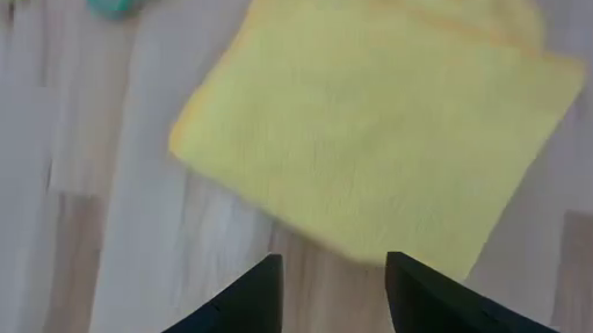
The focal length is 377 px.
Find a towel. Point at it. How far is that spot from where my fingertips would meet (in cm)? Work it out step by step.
Where the fingertips would meet: at (333, 270), depth ≈ 11.0 cm
Towel: at (375, 130), depth ≈ 19.8 cm
Forward = object depth - fingertip depth = 19.8 - 11.0 = 8.8 cm
Right of the fingertips ≈ 3.1 cm
Down from the fingertips ≈ -5.8 cm
Total distance = sqrt(forward^2 + right^2 + down^2) = sqrt(8.8^2 + 3.1^2 + (-5.8)^2) = 11.0 cm
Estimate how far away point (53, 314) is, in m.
0.220
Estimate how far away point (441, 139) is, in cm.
19.4
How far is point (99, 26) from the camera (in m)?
0.225
